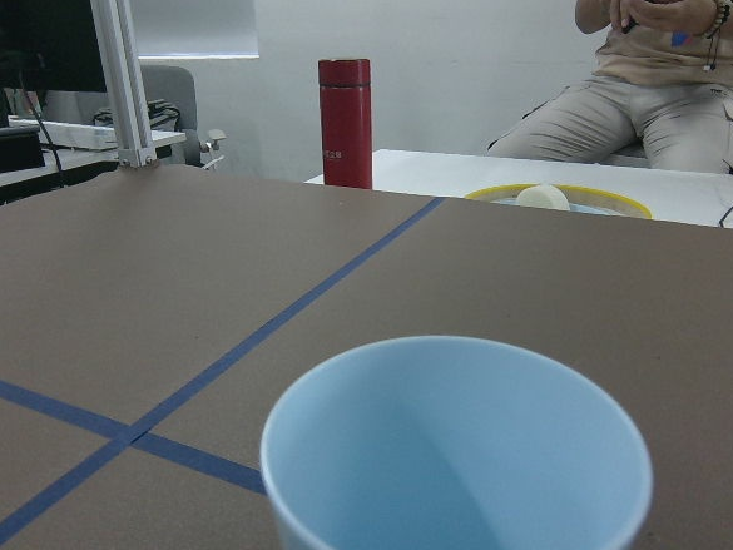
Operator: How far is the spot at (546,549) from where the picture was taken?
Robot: ~147 mm
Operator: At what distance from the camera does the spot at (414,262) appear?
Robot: ~432 mm
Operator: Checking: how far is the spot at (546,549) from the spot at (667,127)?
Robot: ~1344 mm
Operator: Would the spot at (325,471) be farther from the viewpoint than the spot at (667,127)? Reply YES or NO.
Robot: NO
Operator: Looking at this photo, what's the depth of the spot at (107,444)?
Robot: ~252 mm
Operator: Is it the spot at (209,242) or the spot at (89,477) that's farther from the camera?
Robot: The spot at (209,242)
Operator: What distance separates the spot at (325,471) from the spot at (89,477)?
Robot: ~140 mm
